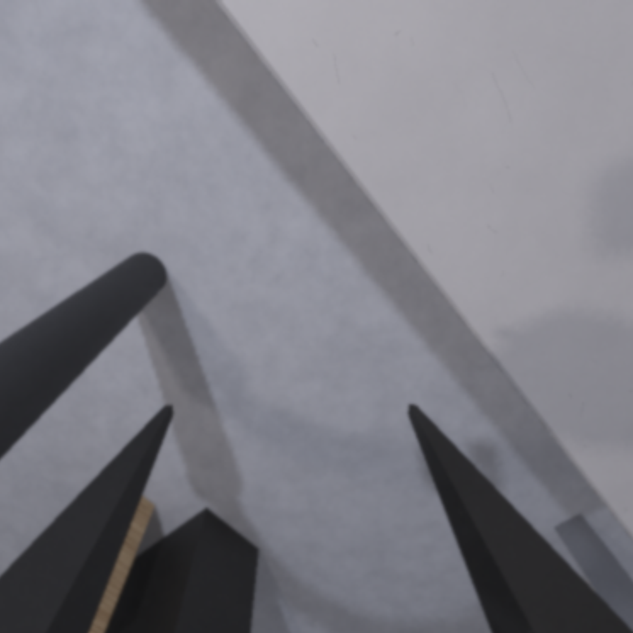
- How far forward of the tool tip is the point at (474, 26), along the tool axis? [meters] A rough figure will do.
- Approx. 0.12 m.
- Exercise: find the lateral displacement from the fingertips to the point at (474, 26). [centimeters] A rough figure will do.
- Right by 8 cm.
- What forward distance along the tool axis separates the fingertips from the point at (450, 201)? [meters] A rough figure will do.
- Approx. 0.12 m.
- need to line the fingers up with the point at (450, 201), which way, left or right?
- Right.
